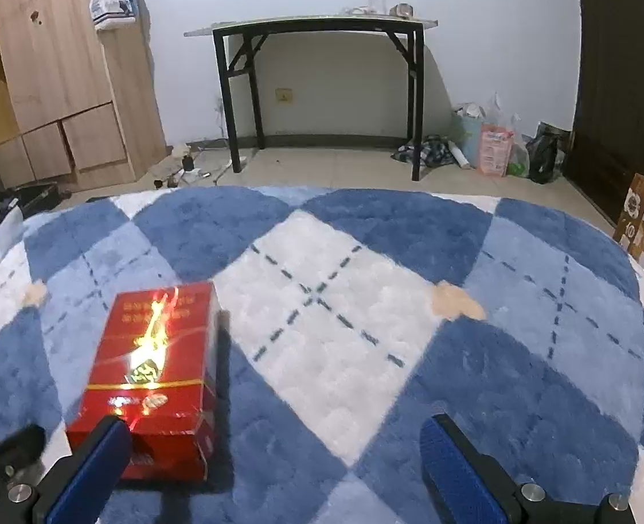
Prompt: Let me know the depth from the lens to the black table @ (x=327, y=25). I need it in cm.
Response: The depth is 132.7 cm.

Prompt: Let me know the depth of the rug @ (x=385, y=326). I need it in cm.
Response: The depth is 20.1 cm.

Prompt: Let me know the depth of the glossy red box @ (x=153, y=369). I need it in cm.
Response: The depth is 14.9 cm.

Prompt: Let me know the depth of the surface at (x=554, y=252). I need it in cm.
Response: The depth is 24.4 cm.

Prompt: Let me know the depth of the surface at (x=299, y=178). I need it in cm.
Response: The depth is 167.8 cm.

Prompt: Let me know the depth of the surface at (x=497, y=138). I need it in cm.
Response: The depth is 167.6 cm.

